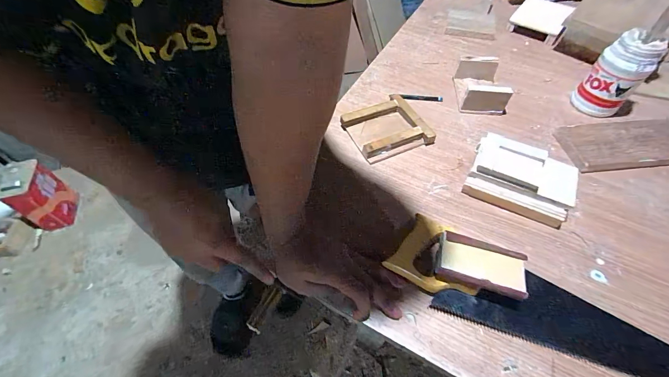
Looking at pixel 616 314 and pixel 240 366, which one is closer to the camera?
pixel 616 314

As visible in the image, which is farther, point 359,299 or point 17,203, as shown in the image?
point 17,203

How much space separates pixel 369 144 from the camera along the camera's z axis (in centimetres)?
51.9

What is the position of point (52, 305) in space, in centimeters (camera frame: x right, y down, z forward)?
(-98.0, 40.5, 109.0)

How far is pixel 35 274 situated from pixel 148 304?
0.474 metres

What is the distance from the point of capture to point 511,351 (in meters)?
0.359

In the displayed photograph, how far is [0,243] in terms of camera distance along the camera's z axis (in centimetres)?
116.6

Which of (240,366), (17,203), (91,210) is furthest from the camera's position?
(91,210)

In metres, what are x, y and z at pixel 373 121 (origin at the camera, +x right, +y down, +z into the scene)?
(0.071, -0.122, 0.572)

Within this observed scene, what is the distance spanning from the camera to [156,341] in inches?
40.70

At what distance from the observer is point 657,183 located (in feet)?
1.598

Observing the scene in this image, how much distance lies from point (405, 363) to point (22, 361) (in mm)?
1205

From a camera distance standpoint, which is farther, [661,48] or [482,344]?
[661,48]

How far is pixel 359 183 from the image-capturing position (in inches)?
19.54

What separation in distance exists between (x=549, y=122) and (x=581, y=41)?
26.7cm

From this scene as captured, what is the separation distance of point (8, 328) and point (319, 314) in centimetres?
103.9

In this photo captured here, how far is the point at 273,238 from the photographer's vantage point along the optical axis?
1.270 feet

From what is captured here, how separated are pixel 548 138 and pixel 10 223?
1.756 metres

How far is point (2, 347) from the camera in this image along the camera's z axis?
101.2cm

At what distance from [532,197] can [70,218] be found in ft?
5.212

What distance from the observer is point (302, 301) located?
1.067 m

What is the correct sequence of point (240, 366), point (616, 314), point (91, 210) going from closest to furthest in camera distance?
point (616, 314) < point (240, 366) < point (91, 210)

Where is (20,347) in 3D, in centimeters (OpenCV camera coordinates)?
(-100.9, 51.1, 100.8)
